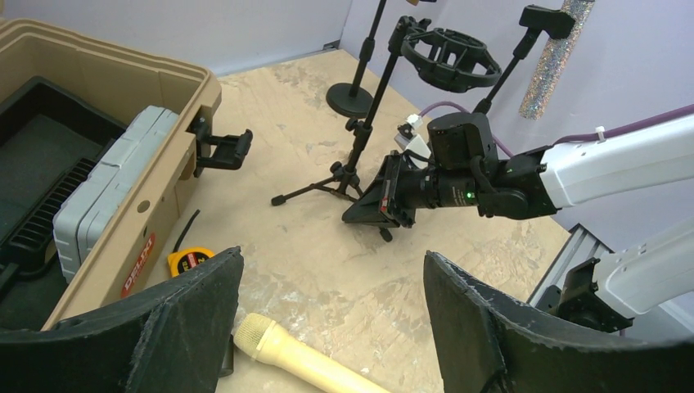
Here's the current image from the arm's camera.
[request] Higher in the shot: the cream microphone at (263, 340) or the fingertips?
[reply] The fingertips are higher in the shot.
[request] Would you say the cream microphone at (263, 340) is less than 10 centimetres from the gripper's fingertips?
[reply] no
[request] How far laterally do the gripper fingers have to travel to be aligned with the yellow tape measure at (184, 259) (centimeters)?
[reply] Best guess: 20.3 centimetres left.
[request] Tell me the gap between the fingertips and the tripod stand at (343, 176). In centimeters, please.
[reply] roughly 43.4 centimetres
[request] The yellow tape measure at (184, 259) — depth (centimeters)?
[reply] It's roughly 44.1 centimetres from the lens.
